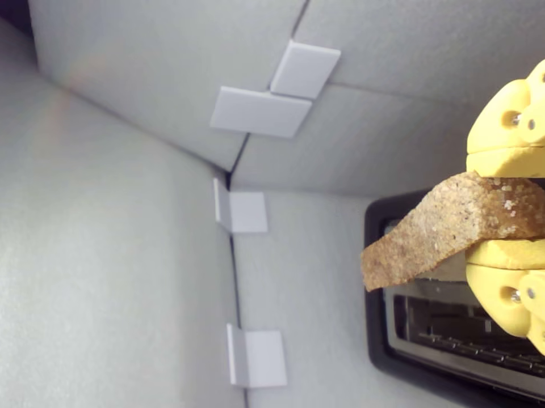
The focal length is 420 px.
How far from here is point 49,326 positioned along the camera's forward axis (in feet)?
1.162

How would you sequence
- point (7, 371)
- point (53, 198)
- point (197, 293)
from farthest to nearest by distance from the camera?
point (197, 293) → point (53, 198) → point (7, 371)

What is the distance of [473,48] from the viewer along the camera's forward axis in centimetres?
52.4

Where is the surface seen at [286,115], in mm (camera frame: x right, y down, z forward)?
(19, -121, 585)

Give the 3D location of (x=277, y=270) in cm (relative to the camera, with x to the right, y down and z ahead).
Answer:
(0.9, 10.7, 67.9)

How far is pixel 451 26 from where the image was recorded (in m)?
0.495

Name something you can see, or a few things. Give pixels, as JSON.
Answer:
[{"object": "bread", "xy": [456, 227]}]

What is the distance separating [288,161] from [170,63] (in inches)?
10.17

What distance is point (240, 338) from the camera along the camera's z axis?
585 millimetres

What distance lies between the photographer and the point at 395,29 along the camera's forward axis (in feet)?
1.606

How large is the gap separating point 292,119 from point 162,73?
0.615 ft

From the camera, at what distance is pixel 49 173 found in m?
0.425

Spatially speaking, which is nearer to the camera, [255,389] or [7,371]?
[7,371]

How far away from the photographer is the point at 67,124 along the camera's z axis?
0.475 metres

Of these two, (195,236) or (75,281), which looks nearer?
(75,281)

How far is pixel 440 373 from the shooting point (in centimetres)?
49.1

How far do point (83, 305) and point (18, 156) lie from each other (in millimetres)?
163

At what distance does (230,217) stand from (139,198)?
20.7cm
